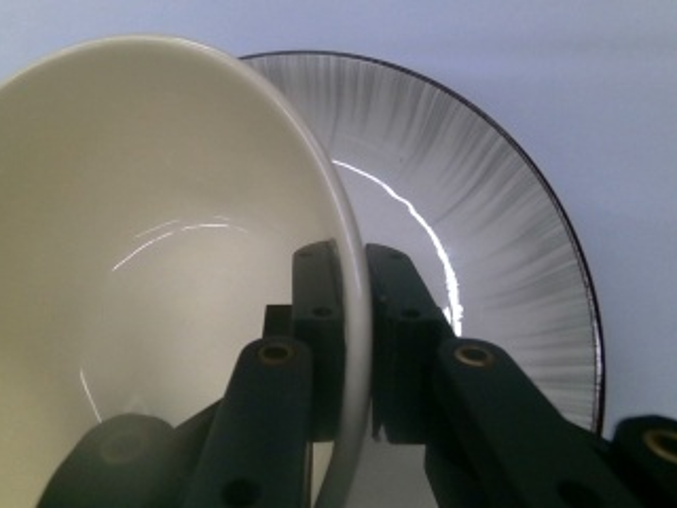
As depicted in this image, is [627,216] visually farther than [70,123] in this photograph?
Yes

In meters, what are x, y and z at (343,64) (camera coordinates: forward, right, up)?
(0.150, 0.001, 0.062)

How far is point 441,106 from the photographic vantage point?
14.1 centimetres

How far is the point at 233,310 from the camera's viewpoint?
12.6 centimetres

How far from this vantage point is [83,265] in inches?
5.14

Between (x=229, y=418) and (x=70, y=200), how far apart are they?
90 mm

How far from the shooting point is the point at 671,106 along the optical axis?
158mm

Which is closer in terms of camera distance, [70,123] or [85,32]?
[70,123]

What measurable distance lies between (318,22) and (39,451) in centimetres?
18.3

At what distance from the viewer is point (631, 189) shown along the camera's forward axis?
0.151m

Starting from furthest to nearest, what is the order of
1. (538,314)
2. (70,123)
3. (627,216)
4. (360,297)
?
(627,216), (538,314), (70,123), (360,297)

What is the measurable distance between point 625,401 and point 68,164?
0.523 feet

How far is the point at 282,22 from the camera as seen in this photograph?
0.644 ft

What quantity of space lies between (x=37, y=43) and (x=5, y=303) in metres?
0.173

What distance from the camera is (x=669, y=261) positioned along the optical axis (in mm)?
143

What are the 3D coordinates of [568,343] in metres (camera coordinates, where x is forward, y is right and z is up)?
(0.114, 0.055, -0.022)

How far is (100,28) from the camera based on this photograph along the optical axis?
0.714ft
